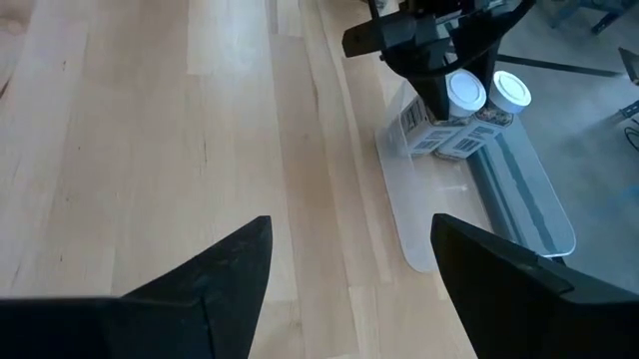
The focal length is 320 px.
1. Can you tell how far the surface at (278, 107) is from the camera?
Approx. 0.357 metres.
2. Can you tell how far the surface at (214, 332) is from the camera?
Approx. 0.064 metres.
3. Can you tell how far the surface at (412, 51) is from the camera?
Approx. 0.264 metres.
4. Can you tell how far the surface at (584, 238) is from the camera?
Approx. 1.653 metres.
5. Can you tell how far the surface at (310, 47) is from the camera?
Approx. 0.415 metres.
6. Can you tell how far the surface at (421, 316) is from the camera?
Approx. 0.301 metres.
